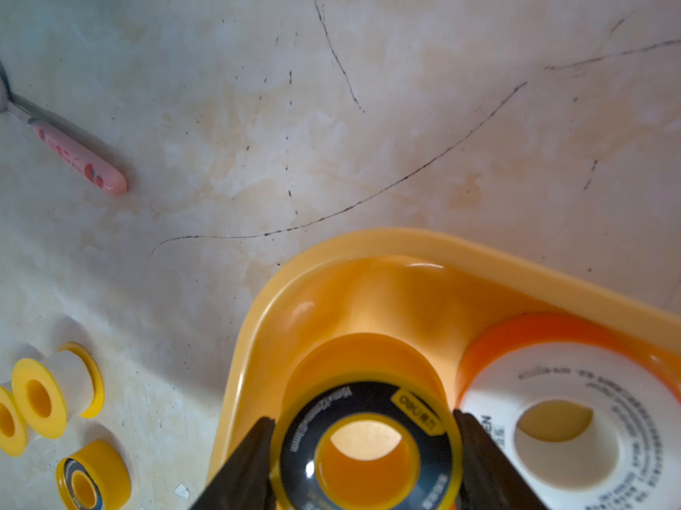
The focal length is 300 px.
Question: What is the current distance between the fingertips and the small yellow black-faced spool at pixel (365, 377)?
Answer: The fingertips are 3.0 cm from the small yellow black-faced spool at pixel (365, 377).

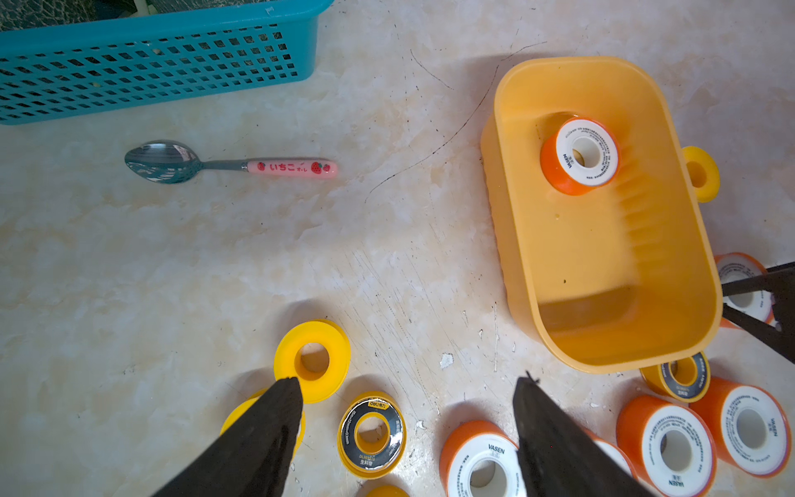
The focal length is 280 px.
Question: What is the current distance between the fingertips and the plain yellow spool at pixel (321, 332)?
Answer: The fingertips are 14.2 cm from the plain yellow spool at pixel (321, 332).

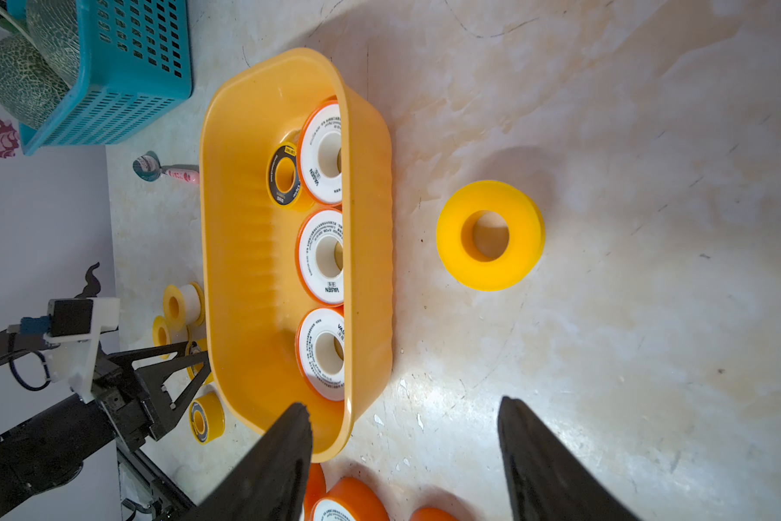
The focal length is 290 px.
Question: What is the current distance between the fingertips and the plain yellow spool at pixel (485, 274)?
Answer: The fingertips are 9.2 cm from the plain yellow spool at pixel (485, 274).

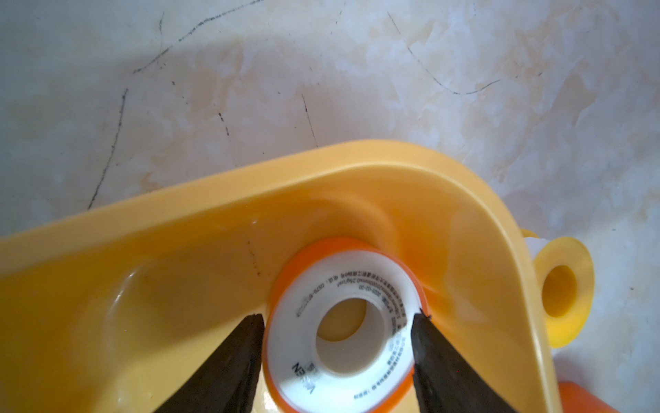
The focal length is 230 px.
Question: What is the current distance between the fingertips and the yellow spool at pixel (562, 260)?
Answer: The fingertips are 13.4 cm from the yellow spool at pixel (562, 260).

